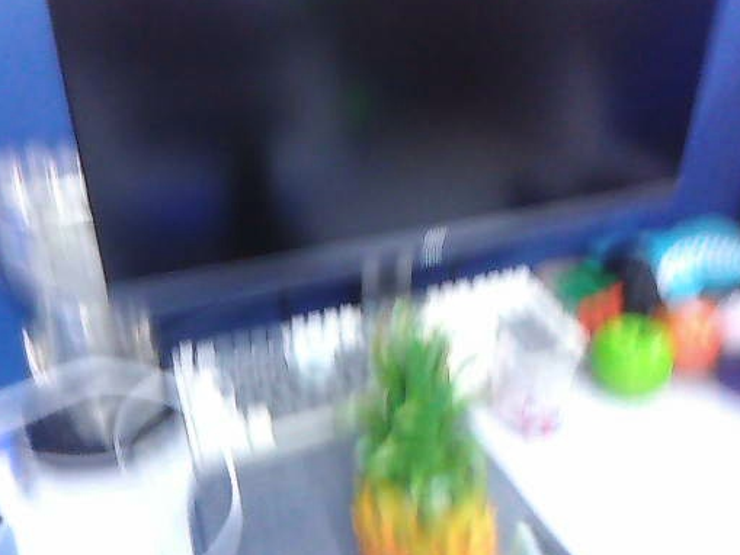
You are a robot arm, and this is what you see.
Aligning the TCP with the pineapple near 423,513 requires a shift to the right.
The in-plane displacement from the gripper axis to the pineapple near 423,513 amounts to 6.8 centimetres right and 25.5 centimetres down.
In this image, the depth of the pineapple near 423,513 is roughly 40.8 centimetres.
